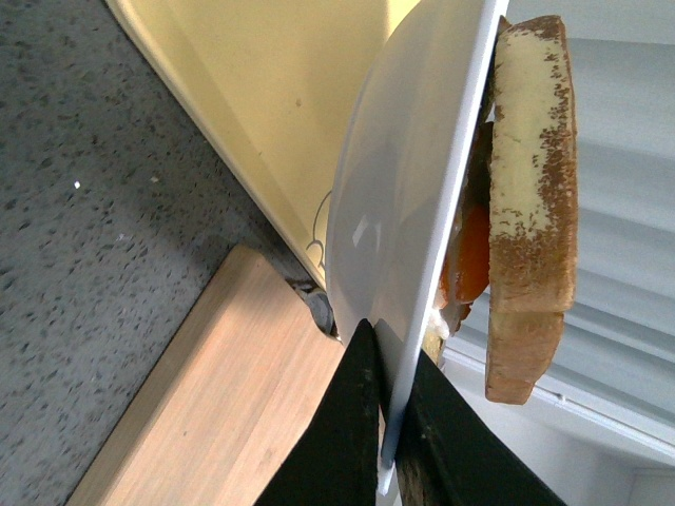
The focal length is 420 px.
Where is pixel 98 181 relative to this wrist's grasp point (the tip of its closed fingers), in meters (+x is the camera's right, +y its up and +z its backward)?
(-0.084, 0.042, -0.027)

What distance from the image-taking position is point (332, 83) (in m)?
0.21

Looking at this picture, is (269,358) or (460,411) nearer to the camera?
(460,411)

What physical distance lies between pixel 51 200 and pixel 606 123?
1.438 feet

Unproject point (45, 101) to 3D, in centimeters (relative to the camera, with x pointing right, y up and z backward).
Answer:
(-7.7, 4.2, -11.0)

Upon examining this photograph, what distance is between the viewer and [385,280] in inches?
3.43

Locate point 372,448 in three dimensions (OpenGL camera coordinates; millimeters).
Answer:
(5, -29, -63)

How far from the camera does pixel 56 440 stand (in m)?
0.14

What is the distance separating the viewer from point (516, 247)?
0.09 m

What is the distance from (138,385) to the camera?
167mm

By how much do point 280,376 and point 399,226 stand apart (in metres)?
0.18

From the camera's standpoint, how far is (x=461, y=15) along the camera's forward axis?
0.07 metres

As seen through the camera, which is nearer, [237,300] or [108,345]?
[108,345]

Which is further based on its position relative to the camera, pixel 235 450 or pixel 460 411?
pixel 235 450

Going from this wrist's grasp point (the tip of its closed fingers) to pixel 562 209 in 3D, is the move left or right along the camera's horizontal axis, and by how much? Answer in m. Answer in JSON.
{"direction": "right", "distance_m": 0.036}

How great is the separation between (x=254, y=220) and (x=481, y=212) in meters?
0.12

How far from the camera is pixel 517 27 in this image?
99 millimetres

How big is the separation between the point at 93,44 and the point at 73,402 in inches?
4.59

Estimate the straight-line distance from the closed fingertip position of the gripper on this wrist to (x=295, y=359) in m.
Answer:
0.16

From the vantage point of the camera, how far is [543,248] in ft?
0.29

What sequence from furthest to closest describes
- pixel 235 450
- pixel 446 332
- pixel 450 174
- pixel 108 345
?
1. pixel 235 450
2. pixel 108 345
3. pixel 446 332
4. pixel 450 174

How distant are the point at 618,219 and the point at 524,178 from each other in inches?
20.36

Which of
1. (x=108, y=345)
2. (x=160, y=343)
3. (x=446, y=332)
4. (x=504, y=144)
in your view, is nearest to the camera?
(x=504, y=144)

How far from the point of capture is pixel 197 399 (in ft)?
0.60

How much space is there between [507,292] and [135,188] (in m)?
0.12

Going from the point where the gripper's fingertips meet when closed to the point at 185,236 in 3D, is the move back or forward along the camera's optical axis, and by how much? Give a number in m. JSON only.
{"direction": "forward", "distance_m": 0.063}

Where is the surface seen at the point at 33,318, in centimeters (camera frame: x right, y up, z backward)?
(-9.1, -1.8, -12.5)
